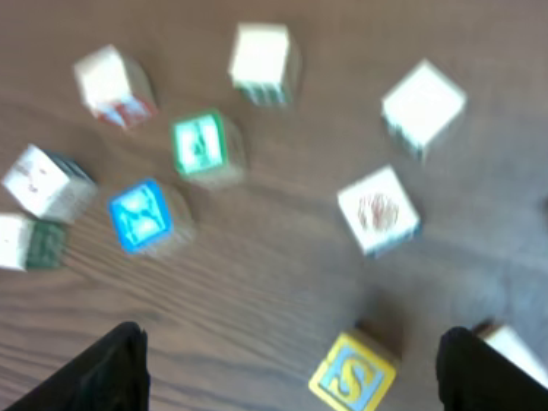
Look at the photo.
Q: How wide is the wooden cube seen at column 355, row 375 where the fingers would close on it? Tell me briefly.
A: 1.2 inches, roughly.
